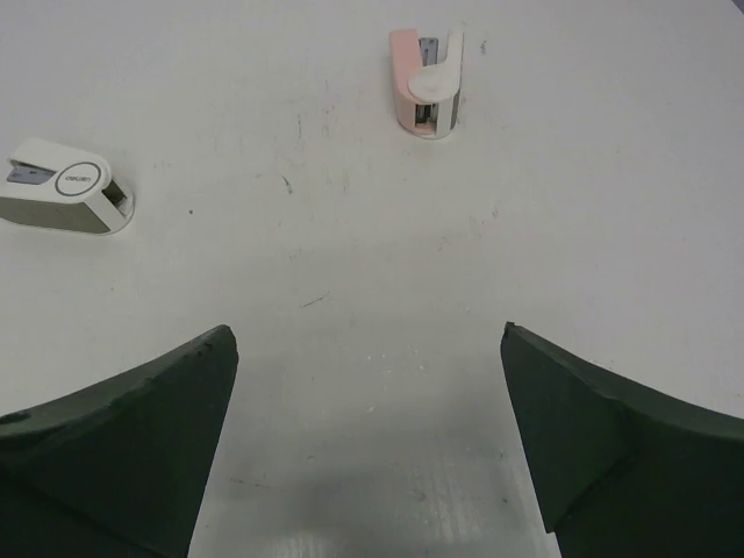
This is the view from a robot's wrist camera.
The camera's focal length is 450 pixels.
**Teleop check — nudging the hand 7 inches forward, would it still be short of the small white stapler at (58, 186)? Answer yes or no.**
No

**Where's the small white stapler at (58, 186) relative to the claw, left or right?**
left

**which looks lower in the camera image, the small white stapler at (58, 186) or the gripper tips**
The gripper tips

